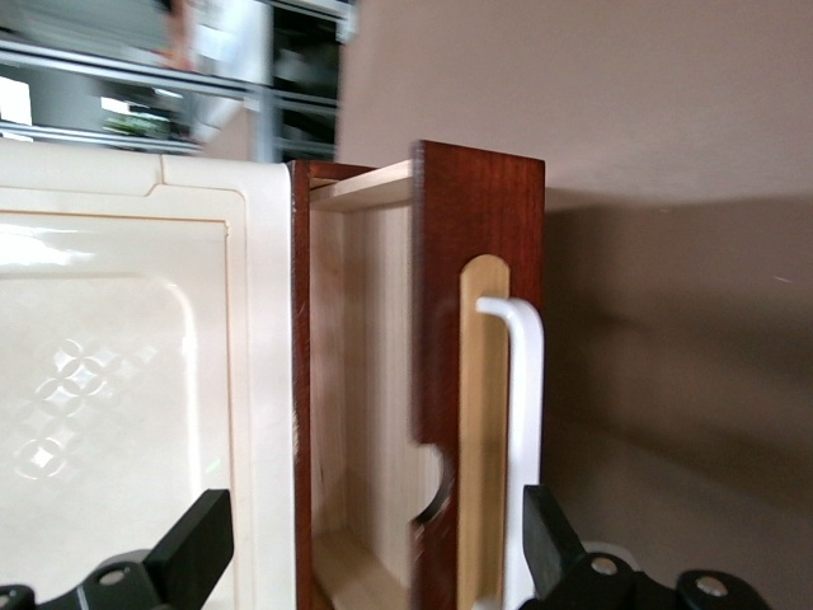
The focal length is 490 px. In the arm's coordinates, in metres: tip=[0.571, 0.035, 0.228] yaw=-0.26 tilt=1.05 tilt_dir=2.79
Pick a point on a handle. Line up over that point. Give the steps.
Handle: pixel (515, 420)
Spot straight below the gripper: (737, 382)
Offset right in the image ≈ -0.018 m
Offset up in the image ≈ -0.002 m
Image right, in the arm's axes = (cos(yaw), sin(yaw)) = (cos(-0.26), sin(-0.26)) = (0.966, -0.257)
Image up, in the arm's axes = (-sin(yaw), cos(yaw)) = (0.257, 0.966)
Move = offset right × image right + offset up × image up = -0.018 × (0.966, -0.257) + (-0.002) × (0.257, 0.966) = (-0.018, 0.003) m
Goal = tip + move = (0.571, 0.035) + (-0.018, 0.003) = (0.553, 0.038) m
Length of the move = √((-0.018)² + 0.003²) = 0.018 m
Lined up to begin with (within 0.02 m)? 0.018 < 0.02, so yes
